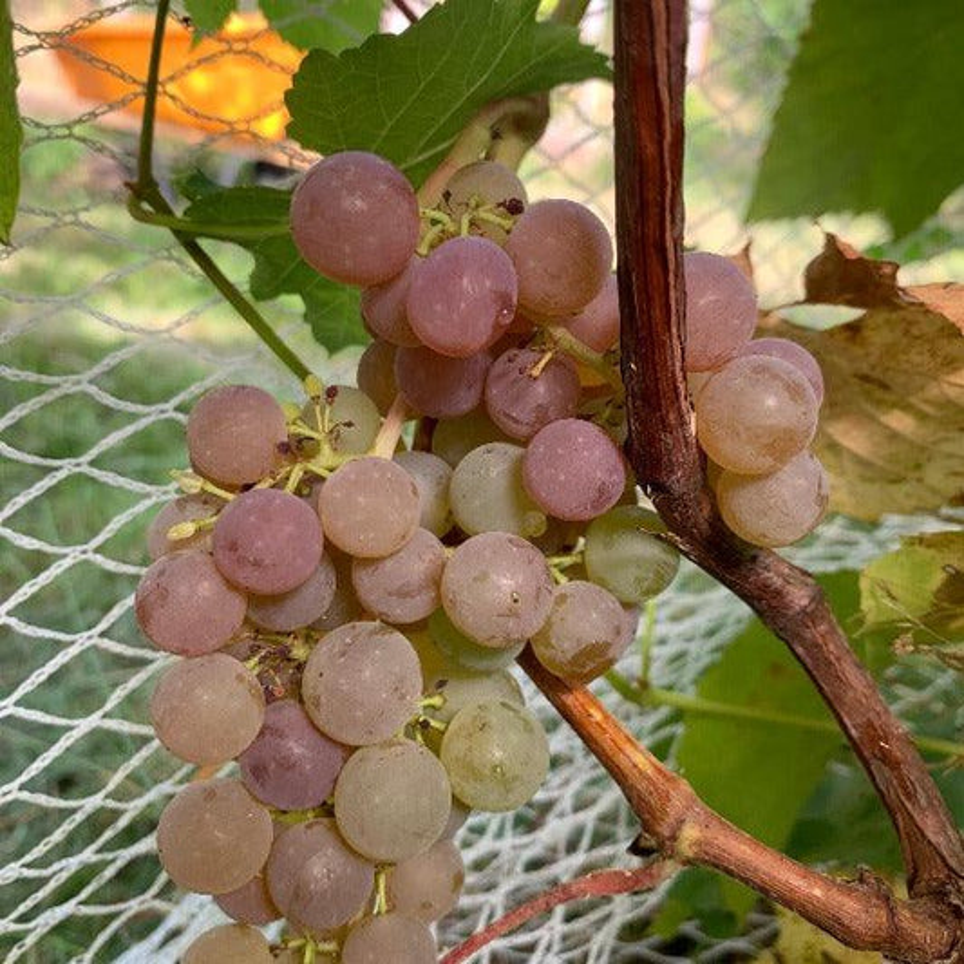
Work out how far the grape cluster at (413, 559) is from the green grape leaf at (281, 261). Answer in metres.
0.10 meters.
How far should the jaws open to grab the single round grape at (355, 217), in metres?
0.02 meters.
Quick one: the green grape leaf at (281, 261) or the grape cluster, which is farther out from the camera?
The green grape leaf.
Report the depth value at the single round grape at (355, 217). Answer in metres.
0.26 meters.
